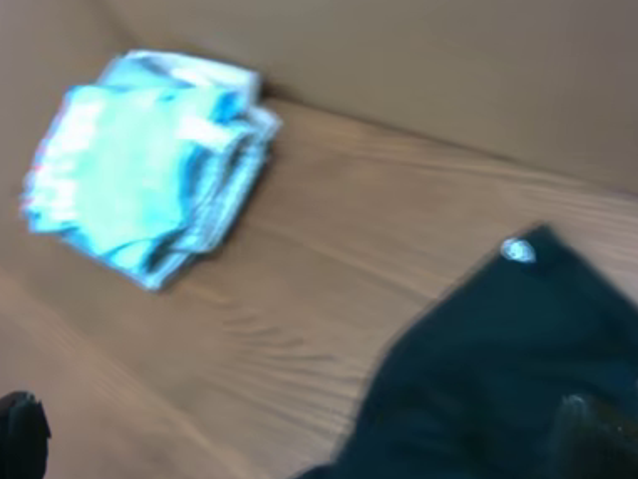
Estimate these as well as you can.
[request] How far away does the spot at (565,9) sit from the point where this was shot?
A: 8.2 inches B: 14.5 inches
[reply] B: 14.5 inches
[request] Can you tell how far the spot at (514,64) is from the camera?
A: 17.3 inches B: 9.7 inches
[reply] A: 17.3 inches
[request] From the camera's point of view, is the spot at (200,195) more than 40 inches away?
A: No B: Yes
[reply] A: No
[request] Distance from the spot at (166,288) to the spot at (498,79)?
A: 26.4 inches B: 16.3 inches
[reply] B: 16.3 inches
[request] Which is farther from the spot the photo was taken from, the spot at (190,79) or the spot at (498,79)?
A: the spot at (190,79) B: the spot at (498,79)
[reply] A: the spot at (190,79)
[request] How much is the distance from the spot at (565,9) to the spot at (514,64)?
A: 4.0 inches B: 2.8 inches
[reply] B: 2.8 inches
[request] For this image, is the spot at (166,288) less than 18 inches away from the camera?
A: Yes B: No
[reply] B: No
